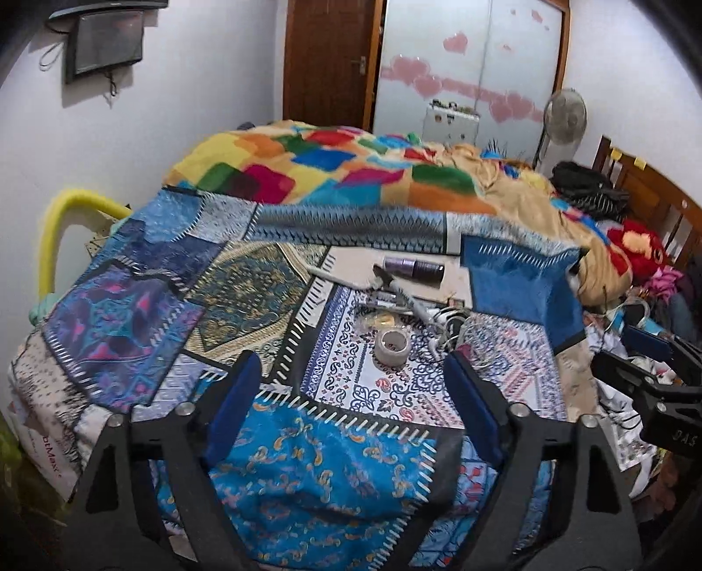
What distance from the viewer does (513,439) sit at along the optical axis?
60mm

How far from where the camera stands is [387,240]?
486 millimetres

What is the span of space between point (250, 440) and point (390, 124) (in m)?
2.121

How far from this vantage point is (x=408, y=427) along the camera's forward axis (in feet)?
0.733

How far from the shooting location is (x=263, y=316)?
30.9cm

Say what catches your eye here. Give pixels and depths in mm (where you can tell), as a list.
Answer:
- fan (563, 117)
- yellow padded rail (60, 203)
- crumpled clear wrapper (377, 318)
- marker pen (405, 294): 323 mm
- colourful patchwork blanket (333, 171): 602 mm
- patterned bedsheet (386, 395): 246 mm

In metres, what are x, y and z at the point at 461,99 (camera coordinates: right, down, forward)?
(0.839, -1.397, 1.574)

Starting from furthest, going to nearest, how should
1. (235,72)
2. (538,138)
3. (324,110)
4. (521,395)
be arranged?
(324,110) → (538,138) → (235,72) → (521,395)

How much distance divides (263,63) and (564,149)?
8.579 feet

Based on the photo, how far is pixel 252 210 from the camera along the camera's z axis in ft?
1.784

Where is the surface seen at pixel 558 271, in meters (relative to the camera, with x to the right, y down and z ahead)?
(0.392, -0.022, 0.399)

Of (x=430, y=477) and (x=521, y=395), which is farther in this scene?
(x=521, y=395)

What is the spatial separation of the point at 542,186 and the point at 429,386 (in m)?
1.125

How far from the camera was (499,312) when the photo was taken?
335mm

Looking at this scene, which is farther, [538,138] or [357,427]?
[538,138]

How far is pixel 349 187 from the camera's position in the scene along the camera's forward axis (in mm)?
511

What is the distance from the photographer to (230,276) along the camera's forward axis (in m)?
0.357

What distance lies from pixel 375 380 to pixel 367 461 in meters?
0.084
